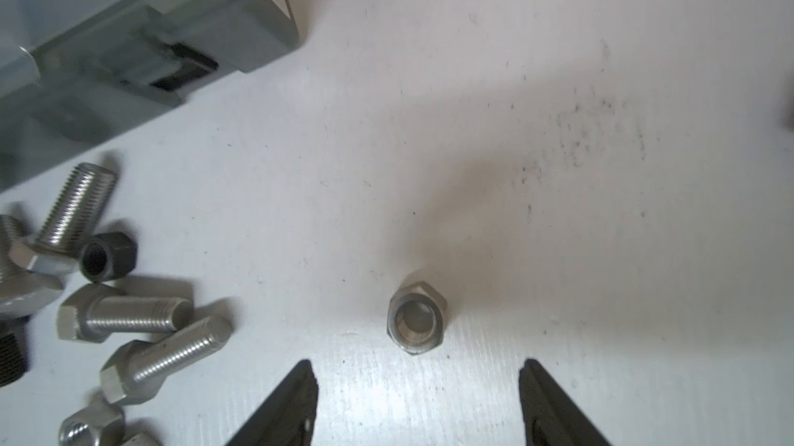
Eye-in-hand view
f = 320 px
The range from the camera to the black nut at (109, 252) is 154 millimeters.
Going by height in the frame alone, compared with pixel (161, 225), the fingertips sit lower.
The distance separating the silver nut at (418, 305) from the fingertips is 37 millimeters.
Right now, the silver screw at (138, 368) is 132 millimeters from the gripper tips.
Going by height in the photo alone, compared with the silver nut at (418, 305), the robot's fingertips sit lower.
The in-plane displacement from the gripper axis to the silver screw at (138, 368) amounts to 123 millimeters left and 37 millimeters down.
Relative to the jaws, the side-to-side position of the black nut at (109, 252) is 147 millimeters left.
